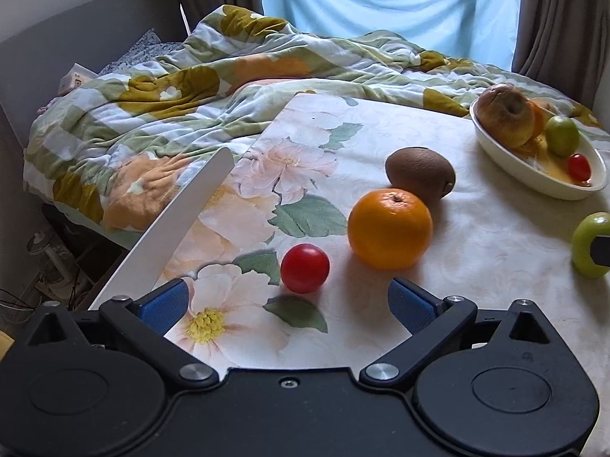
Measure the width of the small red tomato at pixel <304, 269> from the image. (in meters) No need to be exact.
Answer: 0.03 meters
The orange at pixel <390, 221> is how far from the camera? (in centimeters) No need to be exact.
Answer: 18 centimeters
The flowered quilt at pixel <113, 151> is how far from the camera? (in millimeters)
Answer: 707 millimeters
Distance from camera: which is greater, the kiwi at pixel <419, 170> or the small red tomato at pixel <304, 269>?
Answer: The kiwi
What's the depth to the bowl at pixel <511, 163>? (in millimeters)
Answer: 246 millimeters
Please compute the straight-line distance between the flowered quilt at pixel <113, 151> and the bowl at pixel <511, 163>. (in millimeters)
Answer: 813 millimeters
